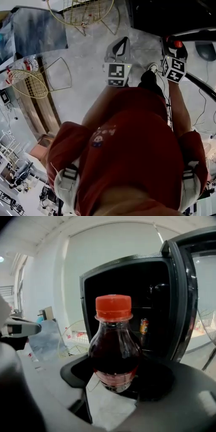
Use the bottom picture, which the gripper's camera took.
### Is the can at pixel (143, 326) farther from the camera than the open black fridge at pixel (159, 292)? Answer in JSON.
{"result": true}

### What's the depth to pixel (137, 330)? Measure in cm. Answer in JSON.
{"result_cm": 50.0}

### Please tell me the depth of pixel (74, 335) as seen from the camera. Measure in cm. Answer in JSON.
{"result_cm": 115.3}

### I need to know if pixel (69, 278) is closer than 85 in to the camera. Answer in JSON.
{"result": true}

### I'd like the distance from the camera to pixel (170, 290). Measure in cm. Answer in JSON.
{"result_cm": 10.7}

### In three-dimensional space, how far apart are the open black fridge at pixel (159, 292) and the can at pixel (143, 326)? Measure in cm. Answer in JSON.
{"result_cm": 29.5}

